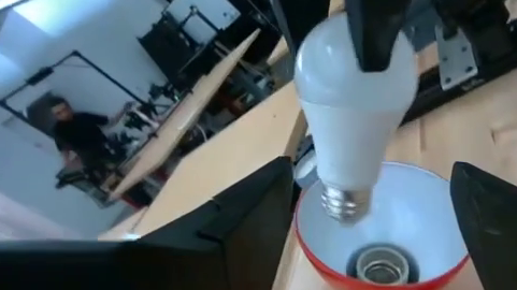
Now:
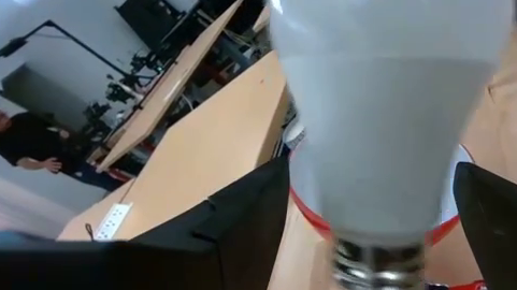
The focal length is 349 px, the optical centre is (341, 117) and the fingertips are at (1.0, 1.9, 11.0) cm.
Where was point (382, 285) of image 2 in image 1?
out of view
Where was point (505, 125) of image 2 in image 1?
[509, 169]
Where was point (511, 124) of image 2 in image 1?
[514, 168]
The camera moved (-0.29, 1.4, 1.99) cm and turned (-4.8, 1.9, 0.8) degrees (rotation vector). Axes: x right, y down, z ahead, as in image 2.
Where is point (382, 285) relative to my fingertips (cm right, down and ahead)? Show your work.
Match in image 1: out of view, so can't triangulate
Estimated depth ≈ 9.0 cm
Right of the camera = (x - centre x) * depth / focal length = (382 - 341) * 9.0 / 349 = 1.1 cm
Down from the camera = (y - centre y) * depth / focal length = (285 - 117) * 9.0 / 349 = 4.3 cm
Offset = (right, down, depth) - fingertips = (1.1, 4.3, 9.0) - (1.0, 1.9, 11.0) = (0.1, 2.4, -2.0) cm
Between the fingers? maybe
